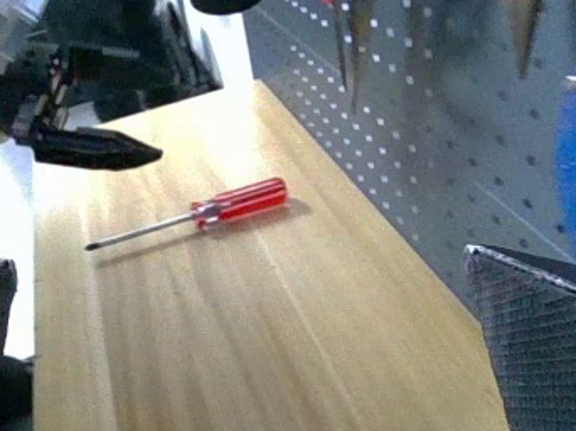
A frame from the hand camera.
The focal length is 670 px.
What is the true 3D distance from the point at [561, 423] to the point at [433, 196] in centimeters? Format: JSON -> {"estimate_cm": 36.7}
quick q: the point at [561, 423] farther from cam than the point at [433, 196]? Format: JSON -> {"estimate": false}
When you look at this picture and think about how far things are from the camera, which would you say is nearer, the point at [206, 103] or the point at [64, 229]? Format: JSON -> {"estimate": "point at [64, 229]"}
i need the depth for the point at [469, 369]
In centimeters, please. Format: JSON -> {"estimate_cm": 40.2}
